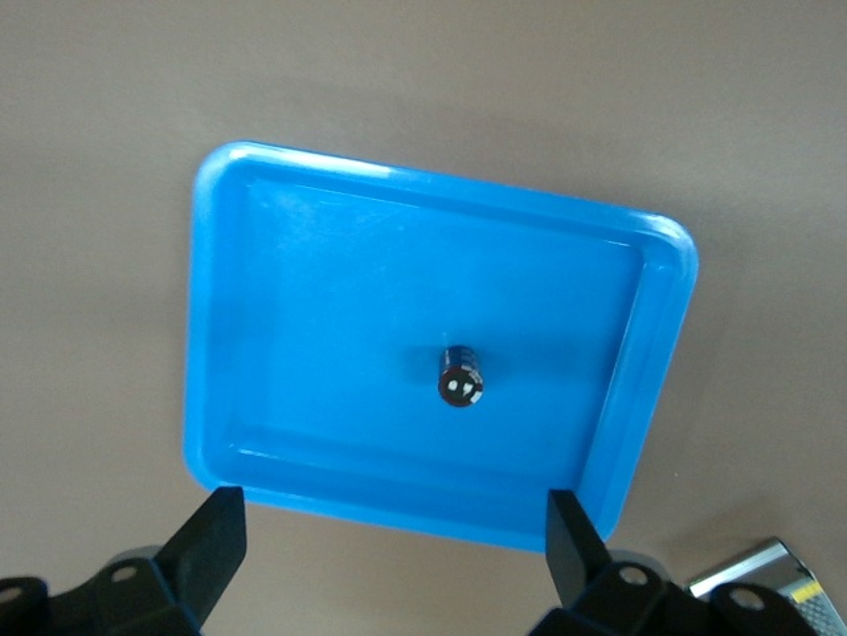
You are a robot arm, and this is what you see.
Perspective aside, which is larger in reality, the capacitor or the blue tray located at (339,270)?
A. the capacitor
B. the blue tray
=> B
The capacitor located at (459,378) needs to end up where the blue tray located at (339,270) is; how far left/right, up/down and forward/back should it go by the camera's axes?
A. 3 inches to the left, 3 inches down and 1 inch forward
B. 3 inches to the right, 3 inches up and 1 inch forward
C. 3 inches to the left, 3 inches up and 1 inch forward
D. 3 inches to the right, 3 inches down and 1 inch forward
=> C
